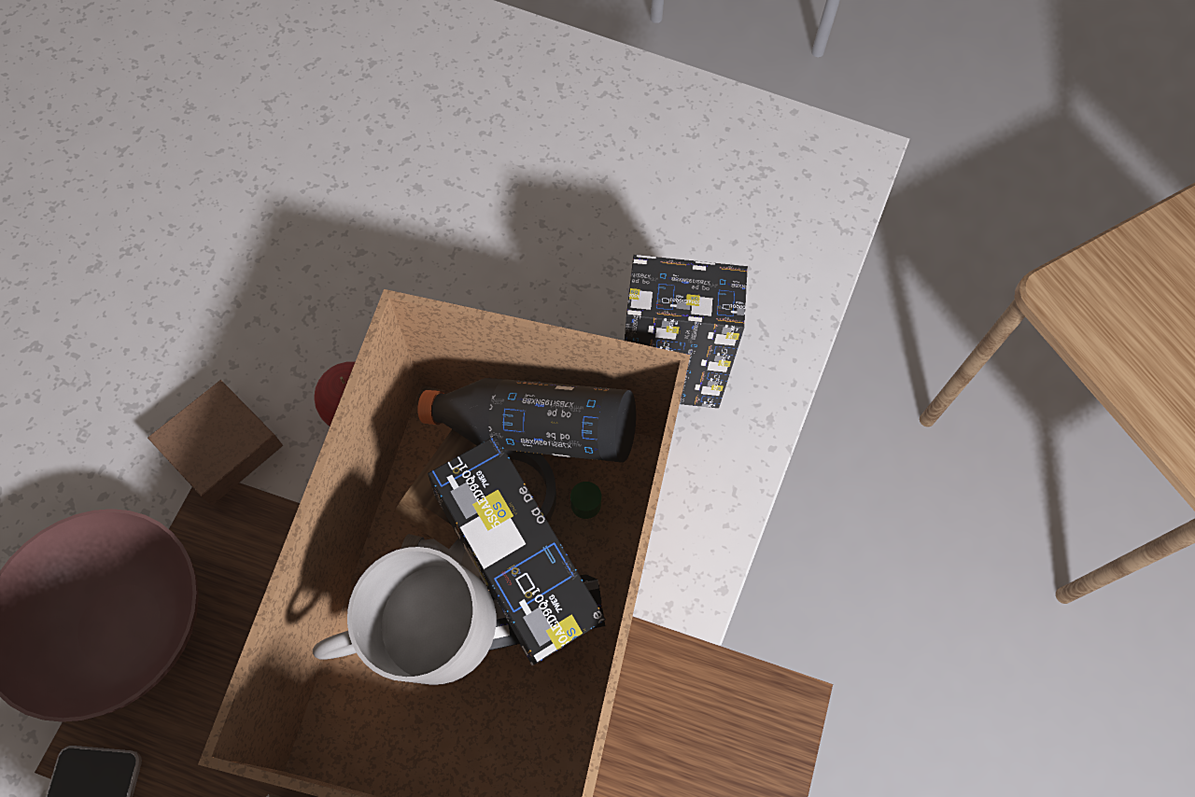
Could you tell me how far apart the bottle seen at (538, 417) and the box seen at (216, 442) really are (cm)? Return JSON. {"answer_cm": 32.4}
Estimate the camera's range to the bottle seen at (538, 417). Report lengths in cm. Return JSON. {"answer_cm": 76.7}
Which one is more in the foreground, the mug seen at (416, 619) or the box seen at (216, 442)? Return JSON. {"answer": "mug"}
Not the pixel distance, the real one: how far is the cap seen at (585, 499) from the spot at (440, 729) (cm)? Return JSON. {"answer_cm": 23.2}
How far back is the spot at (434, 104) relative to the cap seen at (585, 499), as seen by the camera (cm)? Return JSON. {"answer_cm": 22.9}
